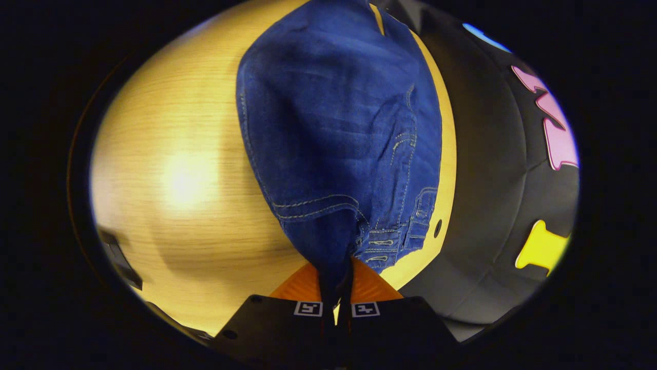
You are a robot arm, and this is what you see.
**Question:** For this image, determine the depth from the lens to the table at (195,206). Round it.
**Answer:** 0.08 metres

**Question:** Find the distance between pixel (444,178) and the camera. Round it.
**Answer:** 0.31 metres

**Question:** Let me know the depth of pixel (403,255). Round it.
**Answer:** 0.22 metres

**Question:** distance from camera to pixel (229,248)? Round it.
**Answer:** 0.09 metres

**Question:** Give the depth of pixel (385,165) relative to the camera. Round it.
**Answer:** 0.15 metres

